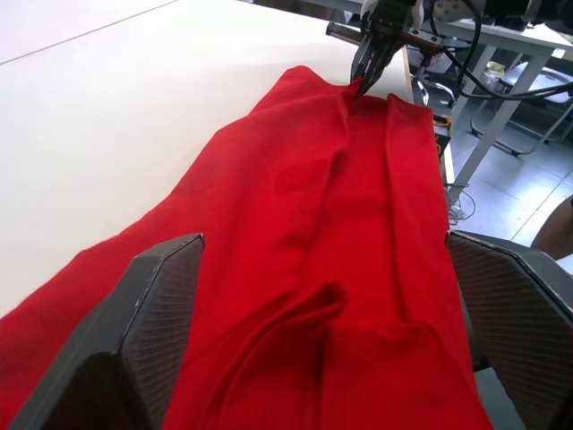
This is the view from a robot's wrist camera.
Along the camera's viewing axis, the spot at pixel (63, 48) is 37.1 cm out.
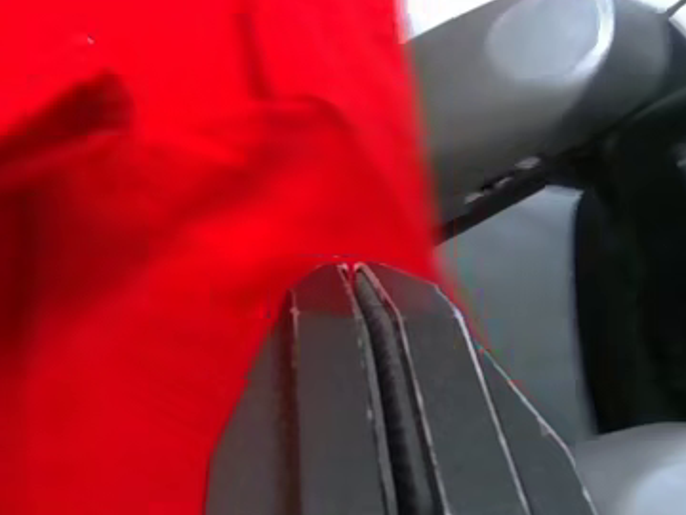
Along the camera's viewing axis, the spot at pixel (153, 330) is 10.7 cm out.
